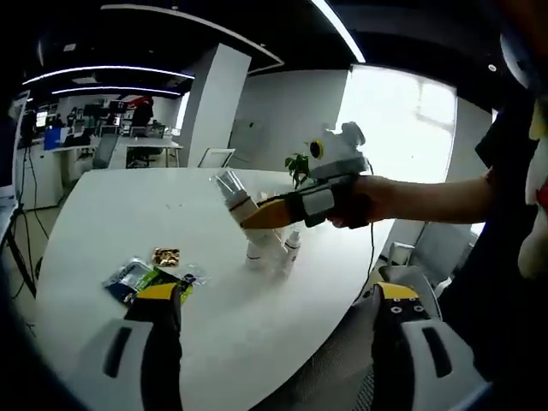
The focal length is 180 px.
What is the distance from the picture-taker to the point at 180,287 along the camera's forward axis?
0.918 feet

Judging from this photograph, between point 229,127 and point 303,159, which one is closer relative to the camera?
point 303,159

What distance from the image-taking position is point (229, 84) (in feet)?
8.260

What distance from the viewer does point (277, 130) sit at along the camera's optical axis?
3116 millimetres

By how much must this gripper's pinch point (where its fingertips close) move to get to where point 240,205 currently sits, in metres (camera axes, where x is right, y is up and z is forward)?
(-0.036, 0.050, 0.062)

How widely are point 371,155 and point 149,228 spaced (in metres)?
2.610

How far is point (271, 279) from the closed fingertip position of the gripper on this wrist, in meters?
0.283

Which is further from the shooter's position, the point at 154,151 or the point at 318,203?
the point at 154,151

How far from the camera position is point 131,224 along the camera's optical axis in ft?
1.272

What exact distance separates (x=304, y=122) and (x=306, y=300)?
2934 millimetres

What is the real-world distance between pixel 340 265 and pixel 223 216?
41.5cm

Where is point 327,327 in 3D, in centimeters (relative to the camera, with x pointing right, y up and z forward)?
(9.6, -23.4, 27.8)

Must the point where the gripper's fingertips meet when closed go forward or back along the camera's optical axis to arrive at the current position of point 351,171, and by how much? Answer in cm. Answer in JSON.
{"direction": "forward", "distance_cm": 9.6}

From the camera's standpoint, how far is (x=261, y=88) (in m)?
3.272

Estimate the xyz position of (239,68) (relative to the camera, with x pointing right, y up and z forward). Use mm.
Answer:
(-671, 2394, 2470)

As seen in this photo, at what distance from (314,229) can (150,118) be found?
14.298ft

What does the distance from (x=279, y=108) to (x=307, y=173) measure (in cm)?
251.2

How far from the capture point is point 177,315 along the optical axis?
0.077m

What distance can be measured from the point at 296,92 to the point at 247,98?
131.3 cm

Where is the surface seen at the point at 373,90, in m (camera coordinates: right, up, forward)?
(1.449, 1.725, 2.029)

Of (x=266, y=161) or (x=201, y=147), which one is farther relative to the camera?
(x=266, y=161)

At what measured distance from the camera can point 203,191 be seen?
772 millimetres

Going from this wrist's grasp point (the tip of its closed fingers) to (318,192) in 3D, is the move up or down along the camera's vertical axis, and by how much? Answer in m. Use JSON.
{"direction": "up", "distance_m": 0.064}

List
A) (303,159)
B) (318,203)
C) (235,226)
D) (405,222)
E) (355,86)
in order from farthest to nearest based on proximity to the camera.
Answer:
(355,86), (405,222), (303,159), (235,226), (318,203)

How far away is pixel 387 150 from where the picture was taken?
82.07 inches

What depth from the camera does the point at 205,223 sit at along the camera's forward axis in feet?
1.746

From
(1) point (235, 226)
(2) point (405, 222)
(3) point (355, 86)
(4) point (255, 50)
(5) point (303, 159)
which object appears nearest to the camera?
(1) point (235, 226)
